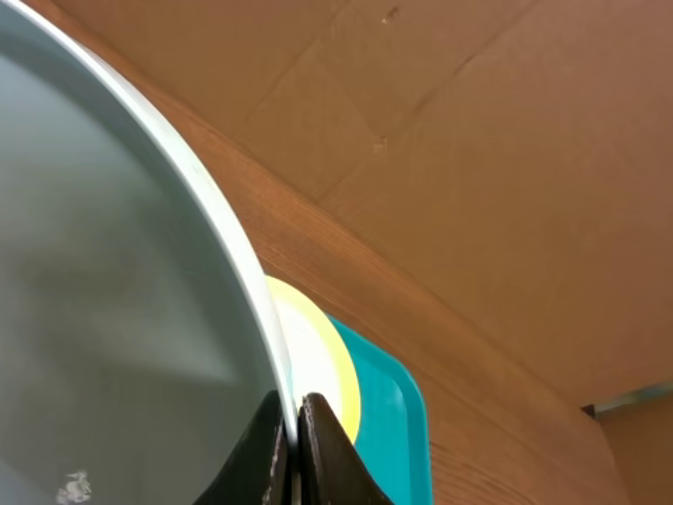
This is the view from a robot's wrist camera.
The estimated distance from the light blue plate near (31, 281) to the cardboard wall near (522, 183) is 60 centimetres.
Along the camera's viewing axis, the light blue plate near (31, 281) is 11 centimetres out.
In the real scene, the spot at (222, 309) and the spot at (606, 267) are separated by 72 centimetres, point to point.
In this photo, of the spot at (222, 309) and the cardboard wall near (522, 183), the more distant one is the cardboard wall near (522, 183).
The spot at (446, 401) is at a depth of 59 centimetres.
